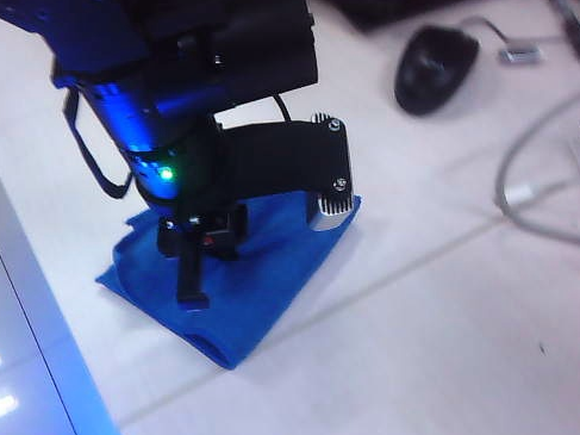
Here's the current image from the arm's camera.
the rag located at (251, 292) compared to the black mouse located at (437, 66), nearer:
the rag
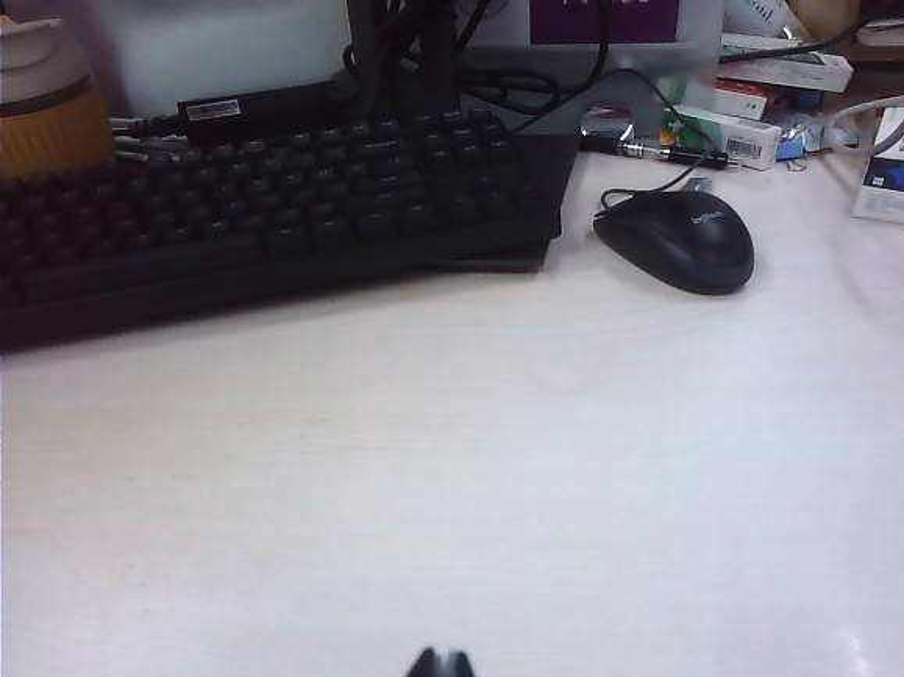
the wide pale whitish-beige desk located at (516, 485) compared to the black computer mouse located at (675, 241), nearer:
the wide pale whitish-beige desk
